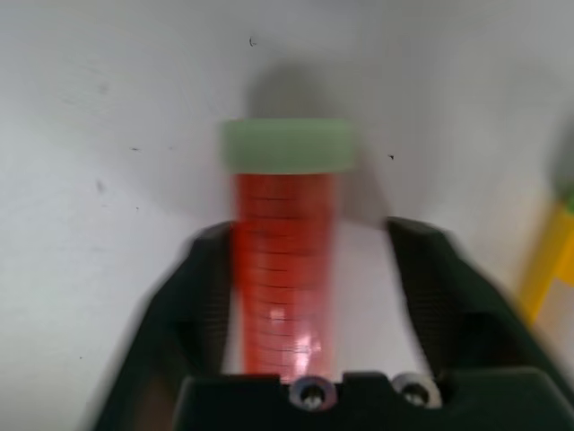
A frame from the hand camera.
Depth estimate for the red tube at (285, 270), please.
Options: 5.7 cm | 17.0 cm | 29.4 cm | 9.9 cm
9.9 cm
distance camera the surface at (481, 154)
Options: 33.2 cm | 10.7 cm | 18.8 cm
10.7 cm
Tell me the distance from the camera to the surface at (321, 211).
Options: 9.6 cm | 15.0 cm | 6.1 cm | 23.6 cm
9.6 cm
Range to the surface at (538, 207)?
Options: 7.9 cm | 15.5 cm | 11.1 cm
11.1 cm
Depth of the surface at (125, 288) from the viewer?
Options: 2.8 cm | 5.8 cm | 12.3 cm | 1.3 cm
12.3 cm
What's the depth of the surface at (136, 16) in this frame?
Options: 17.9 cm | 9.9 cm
9.9 cm
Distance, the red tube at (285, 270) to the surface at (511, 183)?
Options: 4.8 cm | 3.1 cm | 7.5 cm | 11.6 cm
7.5 cm
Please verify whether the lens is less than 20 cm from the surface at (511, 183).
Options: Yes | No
Yes
